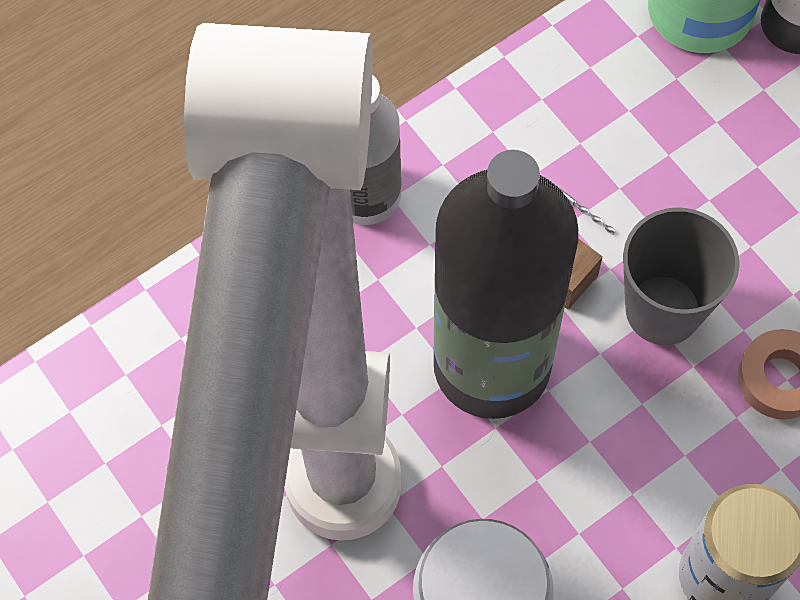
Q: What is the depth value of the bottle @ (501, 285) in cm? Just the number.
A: 99.6
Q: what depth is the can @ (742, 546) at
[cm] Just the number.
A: 105.3
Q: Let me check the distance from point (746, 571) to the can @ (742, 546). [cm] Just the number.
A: 1.6
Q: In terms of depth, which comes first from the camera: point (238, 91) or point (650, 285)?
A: point (238, 91)
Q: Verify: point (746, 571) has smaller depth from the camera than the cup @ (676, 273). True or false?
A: True
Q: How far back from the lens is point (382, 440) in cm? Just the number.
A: 101.2
